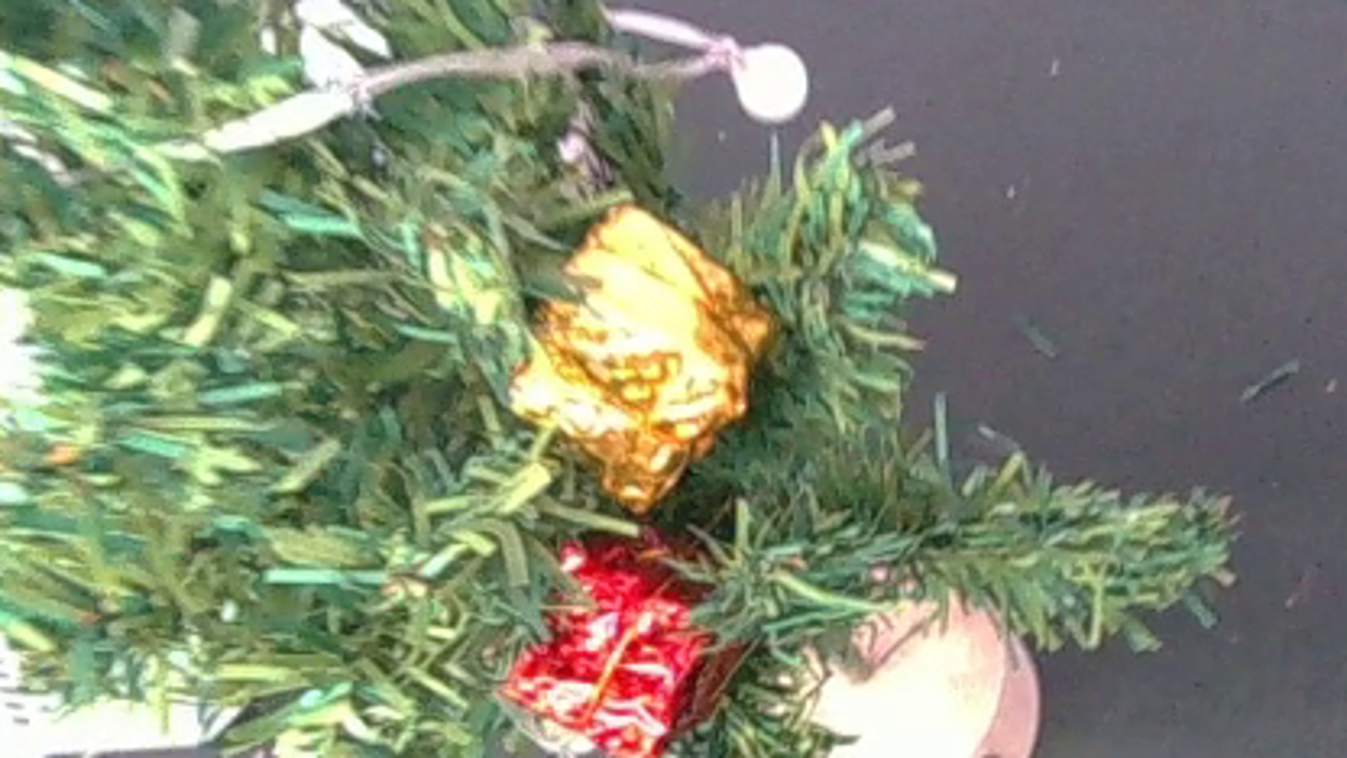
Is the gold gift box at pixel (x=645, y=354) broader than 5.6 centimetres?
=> No.
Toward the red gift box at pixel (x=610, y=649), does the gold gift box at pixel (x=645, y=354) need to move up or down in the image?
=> Down.
